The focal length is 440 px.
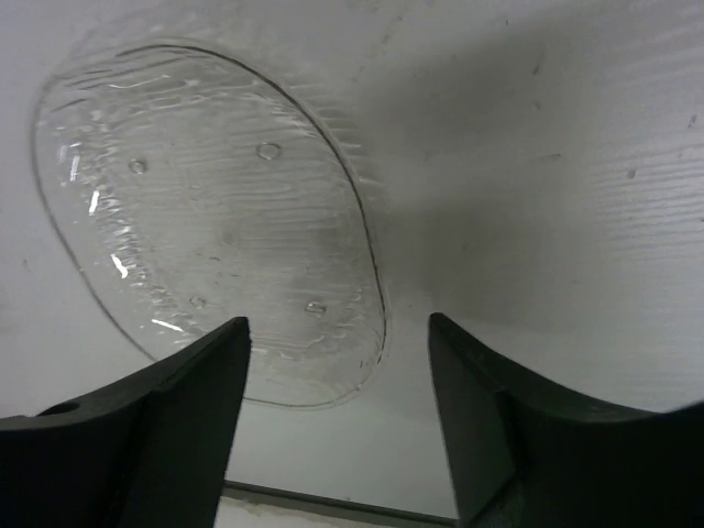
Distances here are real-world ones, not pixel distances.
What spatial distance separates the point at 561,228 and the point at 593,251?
0.038 feet

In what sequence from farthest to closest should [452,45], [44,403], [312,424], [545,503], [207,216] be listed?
[44,403] → [312,424] → [207,216] → [452,45] → [545,503]

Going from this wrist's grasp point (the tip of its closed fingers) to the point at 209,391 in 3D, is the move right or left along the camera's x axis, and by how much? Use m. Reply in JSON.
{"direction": "left", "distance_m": 0.030}

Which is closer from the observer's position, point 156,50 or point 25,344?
point 156,50

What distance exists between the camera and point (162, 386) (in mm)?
85

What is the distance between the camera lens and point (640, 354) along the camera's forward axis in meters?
0.14

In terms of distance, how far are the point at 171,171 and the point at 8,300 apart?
7.77 inches

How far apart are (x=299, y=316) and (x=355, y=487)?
0.395 feet

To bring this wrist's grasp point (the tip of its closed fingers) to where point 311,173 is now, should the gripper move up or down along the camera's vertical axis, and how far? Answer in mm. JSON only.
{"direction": "up", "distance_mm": 51}

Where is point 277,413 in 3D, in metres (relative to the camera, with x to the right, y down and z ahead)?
(-0.041, 0.078, 0.231)

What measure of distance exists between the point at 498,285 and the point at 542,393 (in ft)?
0.22

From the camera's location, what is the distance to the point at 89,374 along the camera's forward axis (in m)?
0.29

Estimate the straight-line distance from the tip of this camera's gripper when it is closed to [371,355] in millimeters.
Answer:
39

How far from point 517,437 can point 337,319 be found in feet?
0.38

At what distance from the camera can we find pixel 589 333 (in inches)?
5.47

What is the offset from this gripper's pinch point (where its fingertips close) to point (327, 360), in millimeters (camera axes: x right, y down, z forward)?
(-7, 22, 44)

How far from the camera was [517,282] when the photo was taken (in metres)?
0.14

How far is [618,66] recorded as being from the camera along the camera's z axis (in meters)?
0.10

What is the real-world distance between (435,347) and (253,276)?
0.08 meters

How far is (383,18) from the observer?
4.43 inches

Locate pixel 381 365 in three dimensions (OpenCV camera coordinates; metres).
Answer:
(0.011, 0.041, 0.182)

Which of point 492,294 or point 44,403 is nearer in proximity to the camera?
point 492,294

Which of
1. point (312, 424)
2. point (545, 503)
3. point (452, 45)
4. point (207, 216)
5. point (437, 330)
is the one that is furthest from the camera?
point (312, 424)

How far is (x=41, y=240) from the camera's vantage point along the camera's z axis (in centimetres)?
22.6

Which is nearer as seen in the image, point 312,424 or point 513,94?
point 513,94

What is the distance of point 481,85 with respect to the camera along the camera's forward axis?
0.369ft

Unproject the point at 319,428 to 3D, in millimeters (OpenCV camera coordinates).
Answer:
(-18, 83, 224)
